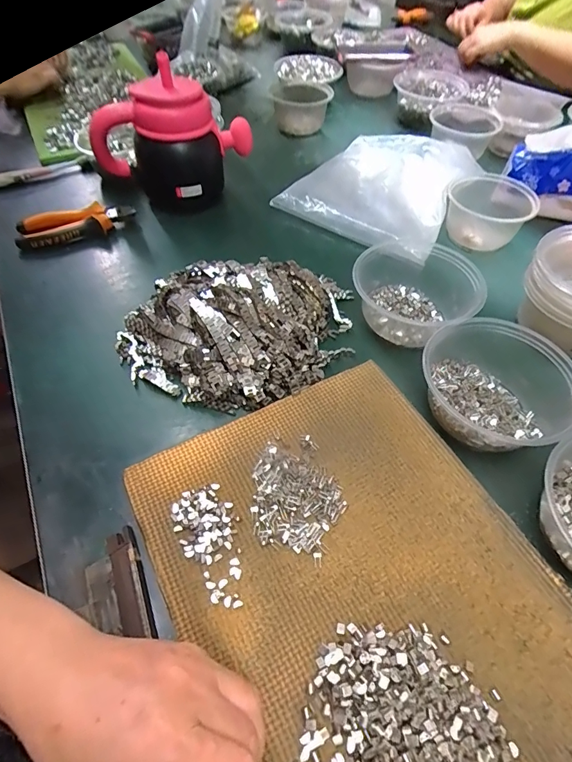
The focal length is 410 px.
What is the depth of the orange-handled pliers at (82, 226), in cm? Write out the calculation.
Edge pixels: (15, 238), (135, 213)
Actual span across the line of sight ≈ 16.6 cm
Span in the image = √((135 - 15)² + (238 - 213)²) = 123 px
Distance = focal length × actual span / span in the image = 410 × 16.6 / 123 = 55.3 cm
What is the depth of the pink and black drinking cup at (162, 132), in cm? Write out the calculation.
Edge pixels: (101, 107), (217, 202)
Actual span across the line of sight ≈ 21.1 cm
Span in the image = √((217 - 101)² + (202 - 107)²) = 150 px
Distance = focal length × actual span / span in the image = 410 × 21.1 / 150 = 57.7 cm
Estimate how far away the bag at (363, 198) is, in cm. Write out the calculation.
Edge pixels: (294, 182), (481, 174)
Actual span across the line of sight ≈ 27.5 cm
Span in the image = √((481 - 294)² + (182 - 174)²) = 187 px
Distance = focal length × actual span / span in the image = 410 × 27.5 / 187 = 60.3 cm
